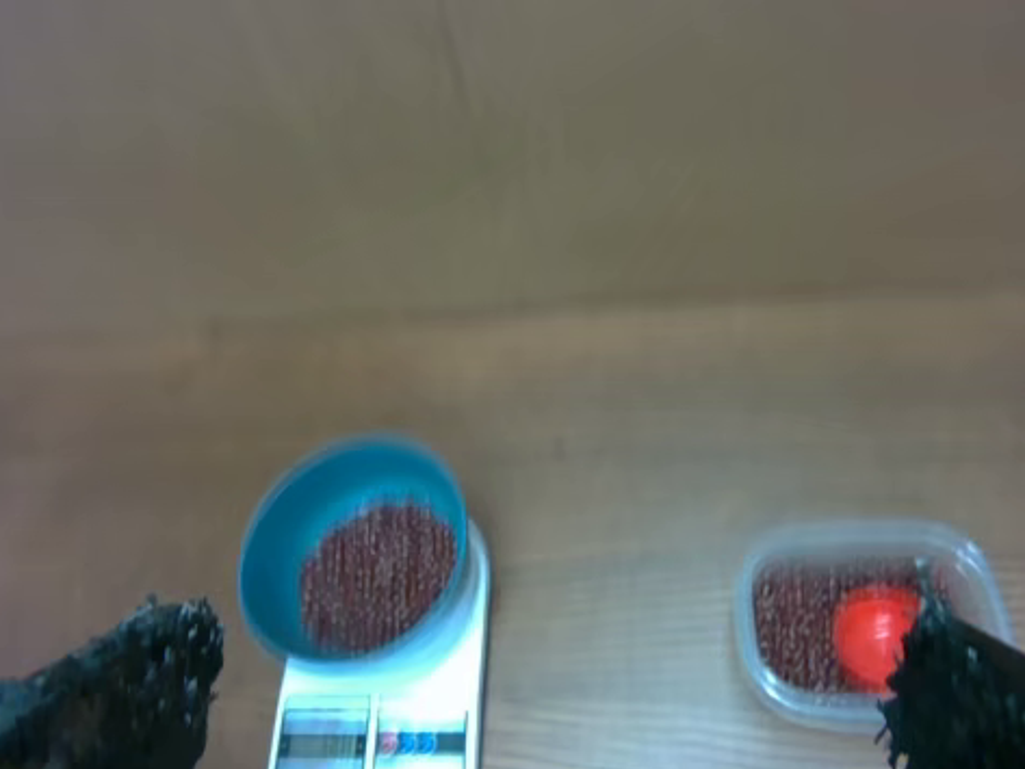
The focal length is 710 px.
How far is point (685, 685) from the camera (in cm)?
50.1
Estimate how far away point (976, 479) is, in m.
0.545
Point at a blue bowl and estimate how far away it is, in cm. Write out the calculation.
Location: (380, 468)
Opposite edges: (243, 549), (466, 549)
Span in pixels = 466 - 243 = 223 px
True span: about 16.1 cm
Distance from the camera = focal length * true span / span in pixels = 710 * 16.1 / 223 = 51.3 cm
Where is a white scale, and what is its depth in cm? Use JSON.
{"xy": [384, 722], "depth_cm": 50.2}
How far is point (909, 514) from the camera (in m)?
0.539
